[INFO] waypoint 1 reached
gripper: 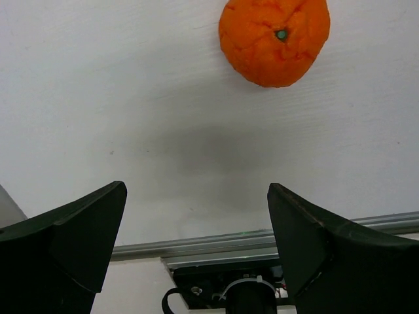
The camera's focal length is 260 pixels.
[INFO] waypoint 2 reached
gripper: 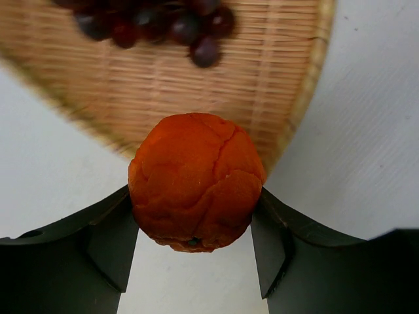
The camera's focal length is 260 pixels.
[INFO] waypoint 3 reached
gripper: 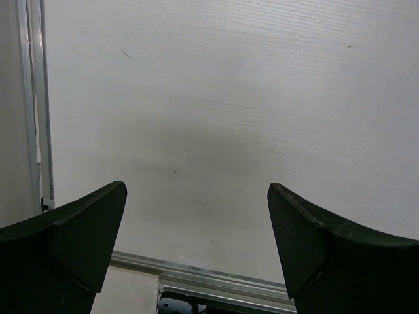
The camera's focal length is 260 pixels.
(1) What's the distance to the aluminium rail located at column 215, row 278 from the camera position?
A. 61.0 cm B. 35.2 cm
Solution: B.
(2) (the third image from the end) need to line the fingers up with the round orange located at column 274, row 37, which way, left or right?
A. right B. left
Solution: A.
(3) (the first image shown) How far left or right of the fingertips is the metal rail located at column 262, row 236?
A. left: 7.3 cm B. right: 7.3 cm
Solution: B.
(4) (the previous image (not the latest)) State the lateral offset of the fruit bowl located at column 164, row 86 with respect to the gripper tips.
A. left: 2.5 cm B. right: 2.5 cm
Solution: A.
